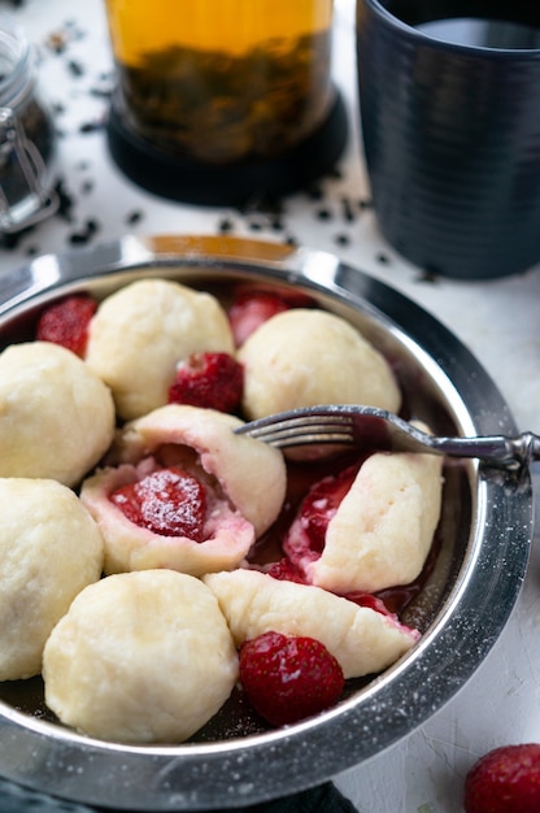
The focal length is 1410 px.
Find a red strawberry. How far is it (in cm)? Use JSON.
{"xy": [317, 514], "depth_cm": 41.4}
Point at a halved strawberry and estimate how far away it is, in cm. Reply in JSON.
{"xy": [288, 677], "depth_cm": 36.1}
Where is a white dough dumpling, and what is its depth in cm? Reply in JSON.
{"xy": [310, 618], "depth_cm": 37.6}
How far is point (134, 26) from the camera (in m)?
0.504
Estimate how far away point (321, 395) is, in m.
0.430
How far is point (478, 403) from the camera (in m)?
0.437
